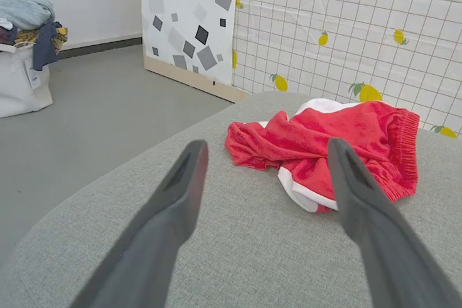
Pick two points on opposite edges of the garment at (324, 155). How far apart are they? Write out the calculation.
Actual span ~ 20.3 cm
Edges: (230, 152), (416, 158)
Span in the image = sqrt((416 - 230)**2 + (158 - 152)**2) = 186 px
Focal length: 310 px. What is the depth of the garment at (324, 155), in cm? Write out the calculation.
Depth = focal length * actual span / span in the image = 310 * 20.3 / 186 = 33.8 cm
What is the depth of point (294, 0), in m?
1.020
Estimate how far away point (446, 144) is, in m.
0.449
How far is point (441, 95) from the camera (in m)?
0.892
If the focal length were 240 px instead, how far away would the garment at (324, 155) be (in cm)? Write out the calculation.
Depth = focal length * actual span / span in the image = 240 * 20.3 / 186 = 26.2 cm
